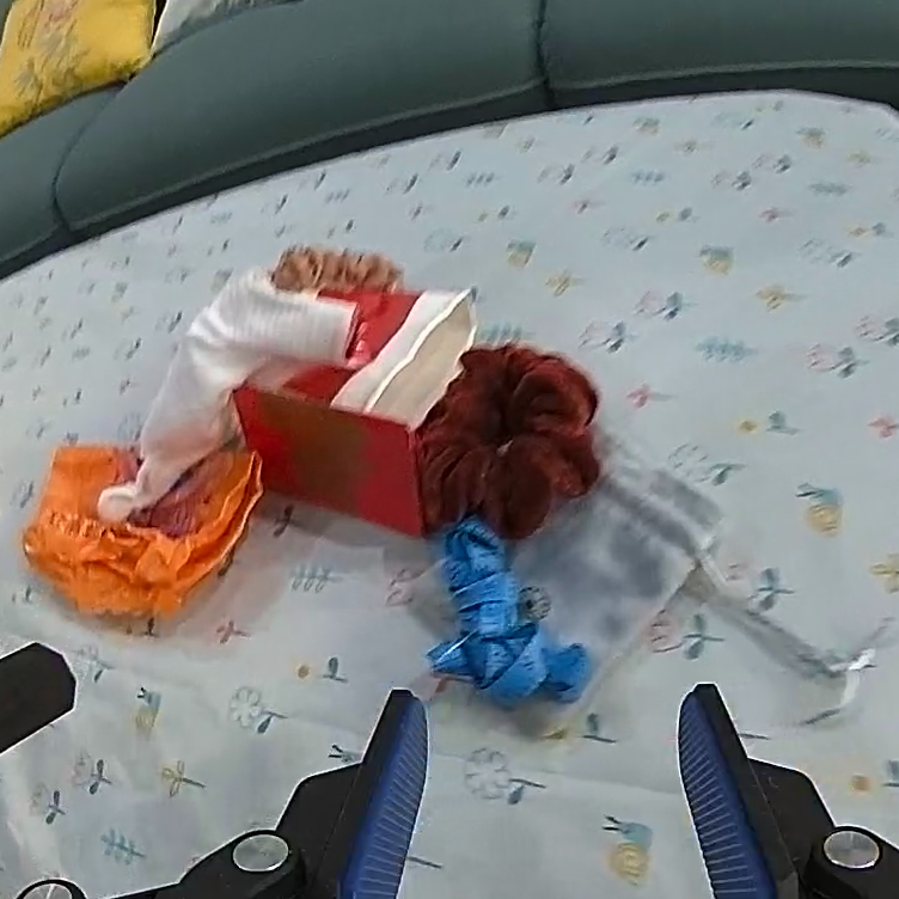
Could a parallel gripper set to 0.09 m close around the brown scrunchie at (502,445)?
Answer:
Yep
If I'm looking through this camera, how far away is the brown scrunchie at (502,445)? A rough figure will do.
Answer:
27 cm
